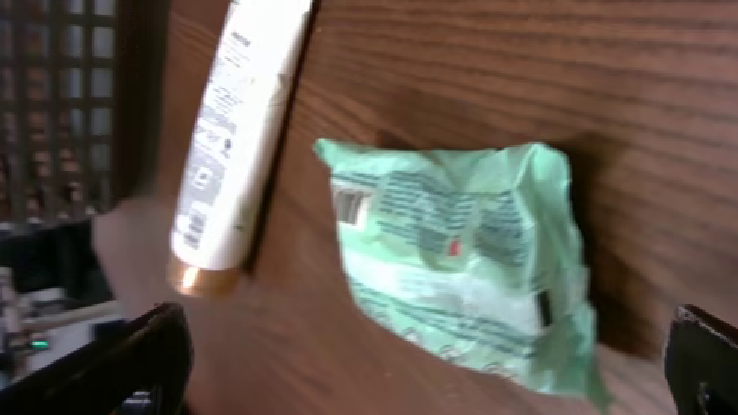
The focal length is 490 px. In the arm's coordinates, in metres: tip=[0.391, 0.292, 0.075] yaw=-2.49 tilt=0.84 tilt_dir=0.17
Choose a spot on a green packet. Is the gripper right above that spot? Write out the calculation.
Green packet: at (466, 271)
Going straight down, the gripper lands at: (613, 249)
Gap right in the image ≈ -0.029 m
Gap up in the image ≈ -0.005 m
Image right, in the arm's axes = (cos(yaw), sin(yaw)) = (cos(-2.49), sin(-2.49)) = (-0.795, -0.606)
Image up, in the arm's axes = (-sin(yaw), cos(yaw)) = (0.606, -0.795)
Move = gap right * image right + gap up * image up = -0.029 * (-0.795, -0.606) + (-0.005) * (0.606, -0.795) = (0.020, 0.022) m
New position = tip + move = (0.391, 0.292) + (0.020, 0.022) = (0.411, 0.314) m
Distance to move = sqrt(0.020^2 + 0.022^2) = 0.030 m
Lined up (within 0.02 m)? 0.030 >= 0.02, so no
